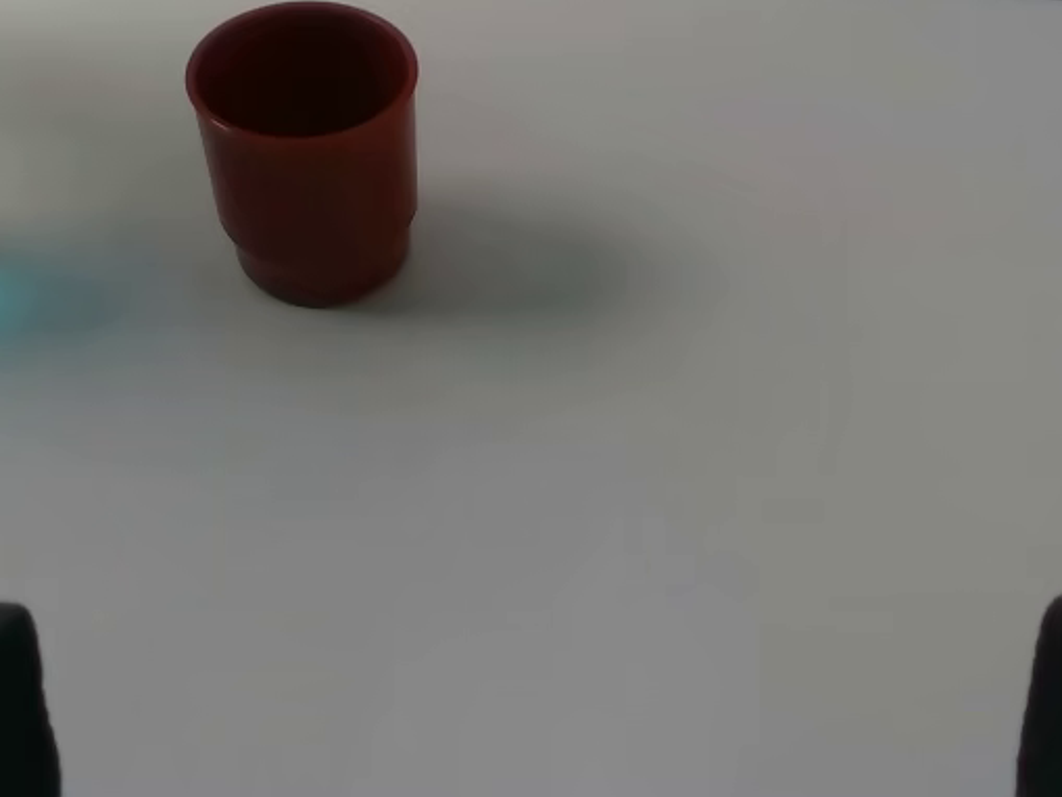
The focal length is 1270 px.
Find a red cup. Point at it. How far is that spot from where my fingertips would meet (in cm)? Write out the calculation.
Where the fingertips would meet: at (523, 629), depth ≈ 12.0 cm
Red cup: at (299, 86), depth ≈ 45.3 cm
Ahead = object depth − fingertip depth = 45.3 − 12.0 = 33.3 cm
Right of the fingertips ≈ -7.3 cm
Down from the fingertips ≈ -11.0 cm
Straight-line distance = √(ahead² + right² + down²) = √(33.3² + (-7.3)² + (-11.0)²) = 35.8 cm
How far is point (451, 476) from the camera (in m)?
0.41
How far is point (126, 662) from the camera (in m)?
0.37
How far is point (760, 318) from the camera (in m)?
0.47
